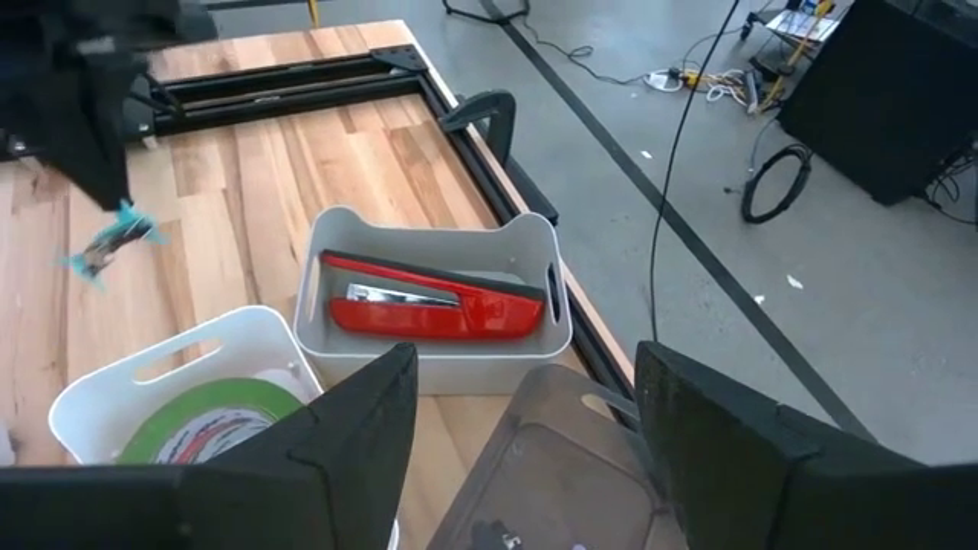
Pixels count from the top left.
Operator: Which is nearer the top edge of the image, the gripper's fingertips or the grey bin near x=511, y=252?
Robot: the grey bin near x=511, y=252
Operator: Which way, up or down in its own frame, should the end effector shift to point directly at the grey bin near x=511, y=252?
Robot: down
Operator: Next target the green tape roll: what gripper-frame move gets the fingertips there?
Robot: left 7.3 inches; down 5.6 inches; forward 7.0 inches
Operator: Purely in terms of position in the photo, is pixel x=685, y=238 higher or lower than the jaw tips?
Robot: higher
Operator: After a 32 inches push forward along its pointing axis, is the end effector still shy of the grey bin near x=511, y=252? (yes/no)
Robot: no
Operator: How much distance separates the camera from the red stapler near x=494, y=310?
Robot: 15.9 inches
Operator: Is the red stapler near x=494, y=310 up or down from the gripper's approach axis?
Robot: down
